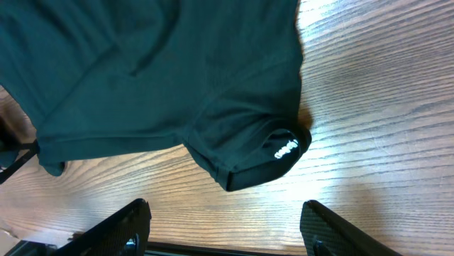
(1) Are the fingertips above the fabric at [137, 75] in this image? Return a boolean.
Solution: false
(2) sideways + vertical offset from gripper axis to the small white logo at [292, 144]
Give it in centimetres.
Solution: 6.8 cm right, 4.2 cm down
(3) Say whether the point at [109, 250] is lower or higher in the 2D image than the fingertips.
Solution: lower
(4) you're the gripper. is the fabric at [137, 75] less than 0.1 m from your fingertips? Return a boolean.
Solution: false
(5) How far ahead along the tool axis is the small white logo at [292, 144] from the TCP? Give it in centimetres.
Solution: approximately 13.4 cm
